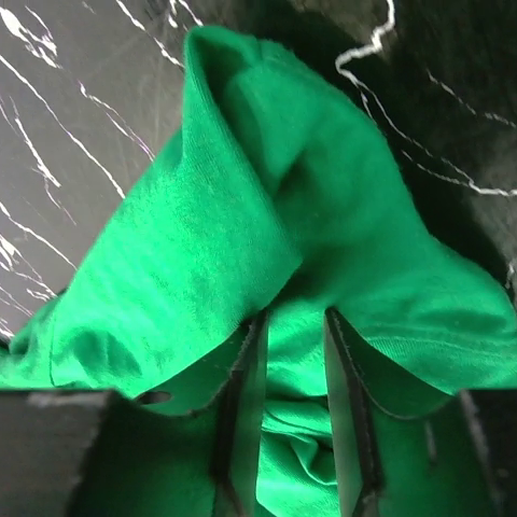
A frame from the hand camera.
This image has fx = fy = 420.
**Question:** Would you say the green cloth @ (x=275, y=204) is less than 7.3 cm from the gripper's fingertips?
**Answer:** yes

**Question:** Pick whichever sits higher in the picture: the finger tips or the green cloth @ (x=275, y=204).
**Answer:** the green cloth @ (x=275, y=204)

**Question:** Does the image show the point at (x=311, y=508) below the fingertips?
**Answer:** yes

